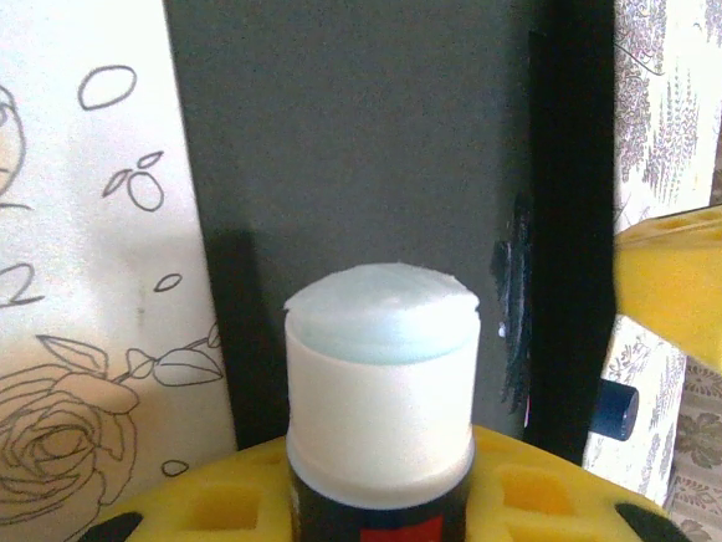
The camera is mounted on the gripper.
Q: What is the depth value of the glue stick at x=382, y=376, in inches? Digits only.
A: 2.0
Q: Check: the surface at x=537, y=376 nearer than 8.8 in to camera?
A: yes
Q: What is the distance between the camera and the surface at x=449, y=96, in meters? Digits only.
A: 0.118
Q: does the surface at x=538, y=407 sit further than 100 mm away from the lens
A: yes
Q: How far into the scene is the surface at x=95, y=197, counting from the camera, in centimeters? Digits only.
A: 6.3
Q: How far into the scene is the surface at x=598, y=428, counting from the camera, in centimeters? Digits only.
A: 21.8
